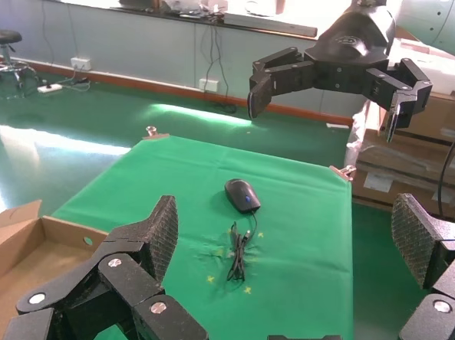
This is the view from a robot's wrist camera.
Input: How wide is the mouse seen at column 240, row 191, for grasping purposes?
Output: ~2 inches
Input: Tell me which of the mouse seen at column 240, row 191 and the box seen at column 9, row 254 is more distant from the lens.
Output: the mouse
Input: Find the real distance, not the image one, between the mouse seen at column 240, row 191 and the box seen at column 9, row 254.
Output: ~17 inches
